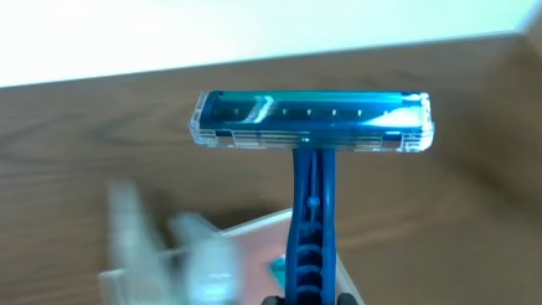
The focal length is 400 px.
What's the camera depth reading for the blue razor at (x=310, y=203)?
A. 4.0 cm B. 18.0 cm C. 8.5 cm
C.
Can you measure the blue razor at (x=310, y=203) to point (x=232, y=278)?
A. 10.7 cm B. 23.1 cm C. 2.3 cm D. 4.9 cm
B.
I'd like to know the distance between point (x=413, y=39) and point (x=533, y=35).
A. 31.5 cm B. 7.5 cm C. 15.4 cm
A.
